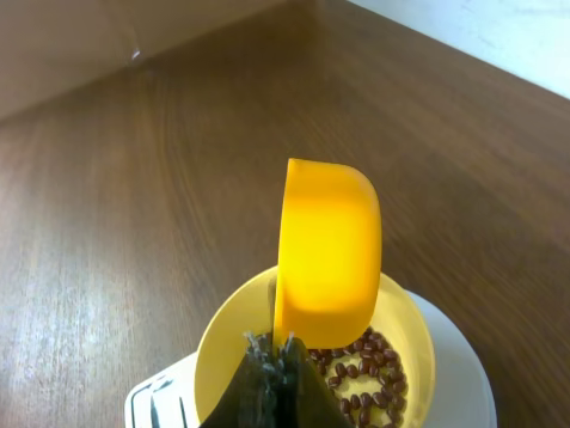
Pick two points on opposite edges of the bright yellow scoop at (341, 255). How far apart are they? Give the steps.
Real span ≈ 3.0 cm
Edge pixels: (278, 251), (380, 259)
Span in the image = sqrt((380 - 278)^2 + (259 - 251)^2) = 102 px
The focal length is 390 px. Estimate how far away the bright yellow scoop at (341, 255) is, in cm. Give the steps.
Distance from the camera = focal length * real span / span in the image = 390 * 3.0 / 102 = 11.5 cm
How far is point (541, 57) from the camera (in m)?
0.407
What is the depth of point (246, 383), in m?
0.069
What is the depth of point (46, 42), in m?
0.734
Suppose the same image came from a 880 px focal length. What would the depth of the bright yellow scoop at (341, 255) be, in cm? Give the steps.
Distance from the camera = focal length * real span / span in the image = 880 * 3.0 / 102 = 25.9 cm
